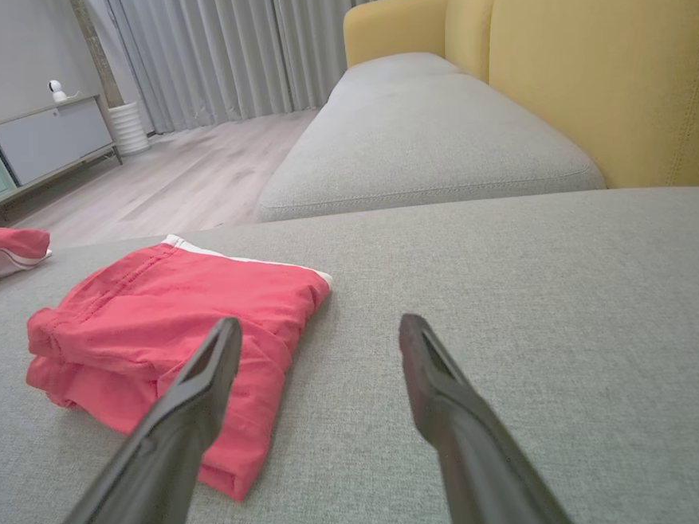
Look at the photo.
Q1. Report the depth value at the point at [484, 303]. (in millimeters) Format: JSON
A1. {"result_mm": 273}

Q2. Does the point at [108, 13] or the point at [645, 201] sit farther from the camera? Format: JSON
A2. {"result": "point at [108, 13]"}

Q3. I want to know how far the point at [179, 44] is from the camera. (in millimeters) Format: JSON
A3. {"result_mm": 3499}

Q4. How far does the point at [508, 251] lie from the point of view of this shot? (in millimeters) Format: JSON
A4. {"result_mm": 329}

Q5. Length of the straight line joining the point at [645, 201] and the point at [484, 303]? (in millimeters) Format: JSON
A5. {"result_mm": 245}

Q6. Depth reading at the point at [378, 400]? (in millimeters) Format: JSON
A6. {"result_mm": 214}

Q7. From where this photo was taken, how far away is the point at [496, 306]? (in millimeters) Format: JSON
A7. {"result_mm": 269}

